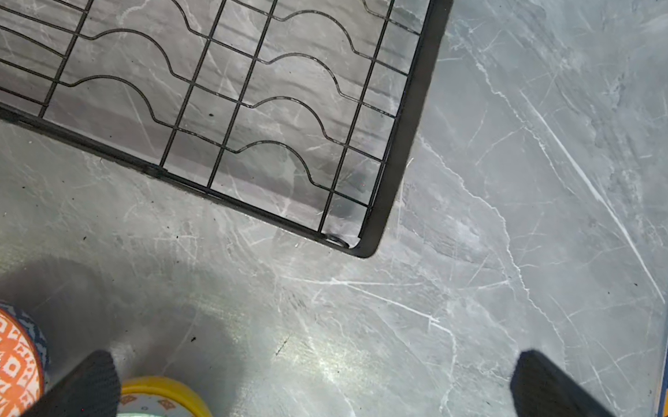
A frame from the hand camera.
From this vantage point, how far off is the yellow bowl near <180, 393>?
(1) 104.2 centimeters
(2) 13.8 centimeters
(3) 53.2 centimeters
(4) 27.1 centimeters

(4)

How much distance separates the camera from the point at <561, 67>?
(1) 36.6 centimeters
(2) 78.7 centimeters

(1)

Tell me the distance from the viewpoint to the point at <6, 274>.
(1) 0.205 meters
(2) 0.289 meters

(2)

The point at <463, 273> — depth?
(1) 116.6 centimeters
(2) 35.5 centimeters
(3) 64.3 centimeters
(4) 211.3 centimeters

(2)

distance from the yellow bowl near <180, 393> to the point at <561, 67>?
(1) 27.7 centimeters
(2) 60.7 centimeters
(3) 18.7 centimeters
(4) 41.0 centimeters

(4)

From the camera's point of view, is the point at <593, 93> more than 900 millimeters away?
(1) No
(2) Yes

(1)

